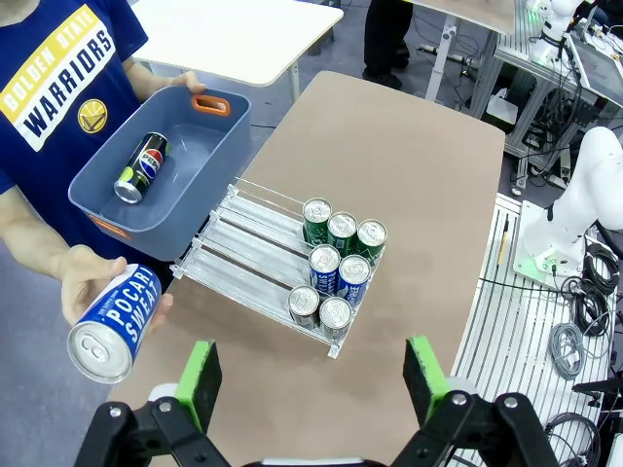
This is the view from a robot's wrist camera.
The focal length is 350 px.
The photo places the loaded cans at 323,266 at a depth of 565 mm.
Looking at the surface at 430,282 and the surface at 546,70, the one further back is the surface at 546,70.
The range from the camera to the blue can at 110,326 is 209 mm.
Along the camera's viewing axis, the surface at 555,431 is 625 mm out.
